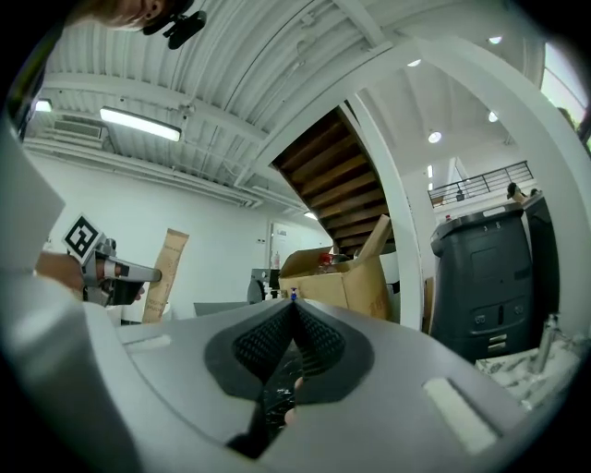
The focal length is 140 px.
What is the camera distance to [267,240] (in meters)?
3.217

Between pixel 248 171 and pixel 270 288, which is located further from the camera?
pixel 248 171

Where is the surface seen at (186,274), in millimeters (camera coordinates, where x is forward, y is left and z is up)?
(1981, 1904, -736)

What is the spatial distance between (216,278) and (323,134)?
287.0cm

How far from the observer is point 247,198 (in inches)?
105.46

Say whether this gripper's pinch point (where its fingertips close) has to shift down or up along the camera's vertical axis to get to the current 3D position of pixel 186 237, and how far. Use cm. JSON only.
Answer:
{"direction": "up", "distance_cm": 4.1}

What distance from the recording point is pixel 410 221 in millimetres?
576

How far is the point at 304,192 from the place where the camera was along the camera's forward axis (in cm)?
226.3

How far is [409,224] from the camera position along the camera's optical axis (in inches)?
22.73

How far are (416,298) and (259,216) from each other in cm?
316.1

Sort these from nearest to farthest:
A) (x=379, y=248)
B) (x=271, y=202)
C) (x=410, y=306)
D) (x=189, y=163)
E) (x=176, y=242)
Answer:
(x=176, y=242) < (x=410, y=306) < (x=379, y=248) < (x=189, y=163) < (x=271, y=202)

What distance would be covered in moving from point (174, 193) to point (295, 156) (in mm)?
2307

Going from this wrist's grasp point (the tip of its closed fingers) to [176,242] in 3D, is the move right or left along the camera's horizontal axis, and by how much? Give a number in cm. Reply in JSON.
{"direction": "left", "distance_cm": 24.6}

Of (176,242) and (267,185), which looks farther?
(267,185)

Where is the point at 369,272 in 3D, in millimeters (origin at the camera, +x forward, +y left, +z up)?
(684, -391, -214)

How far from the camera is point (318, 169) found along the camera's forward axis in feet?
6.269

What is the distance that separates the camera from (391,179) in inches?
26.49

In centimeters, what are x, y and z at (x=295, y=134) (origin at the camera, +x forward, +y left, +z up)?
(145.1, 1.0, 115.2)

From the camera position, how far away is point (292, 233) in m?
3.742

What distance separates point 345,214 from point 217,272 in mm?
2577

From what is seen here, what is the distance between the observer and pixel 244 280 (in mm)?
2665

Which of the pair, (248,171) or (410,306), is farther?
(248,171)

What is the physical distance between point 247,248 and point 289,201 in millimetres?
1388

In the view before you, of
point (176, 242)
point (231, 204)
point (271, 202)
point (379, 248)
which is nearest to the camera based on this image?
point (176, 242)

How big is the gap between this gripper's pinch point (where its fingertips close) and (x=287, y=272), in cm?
84.9

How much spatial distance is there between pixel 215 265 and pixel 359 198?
9.042 ft

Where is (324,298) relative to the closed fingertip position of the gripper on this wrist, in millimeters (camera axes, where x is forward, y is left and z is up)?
(487, -133, -251)
